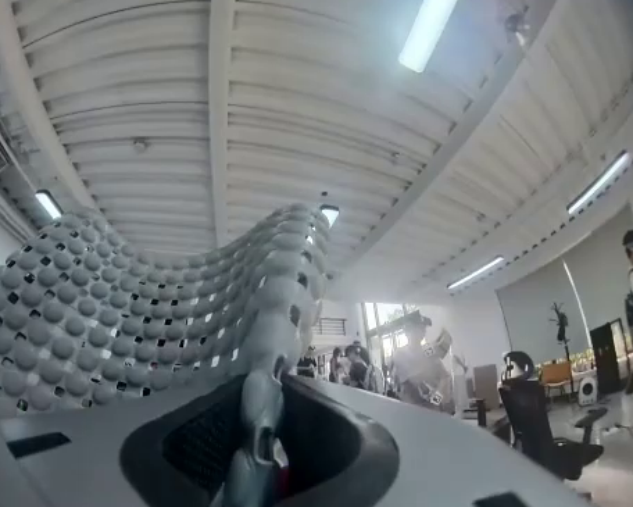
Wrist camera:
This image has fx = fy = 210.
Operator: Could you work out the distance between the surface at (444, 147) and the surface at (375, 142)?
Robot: The distance is about 0.6 metres.
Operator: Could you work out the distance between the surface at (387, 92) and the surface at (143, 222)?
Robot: The distance is about 2.9 metres.
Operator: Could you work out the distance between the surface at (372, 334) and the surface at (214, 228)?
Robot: The distance is about 7.3 metres.
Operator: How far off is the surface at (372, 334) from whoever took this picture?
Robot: I'd say 7.9 metres.
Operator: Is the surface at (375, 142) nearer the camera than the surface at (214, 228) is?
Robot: Yes.
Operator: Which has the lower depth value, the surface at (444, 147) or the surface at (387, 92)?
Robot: Pretty sure it's the surface at (387, 92).
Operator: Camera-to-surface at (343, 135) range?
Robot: Maybe 1.6 metres.
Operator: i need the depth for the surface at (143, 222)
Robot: I'd say 2.1 metres.
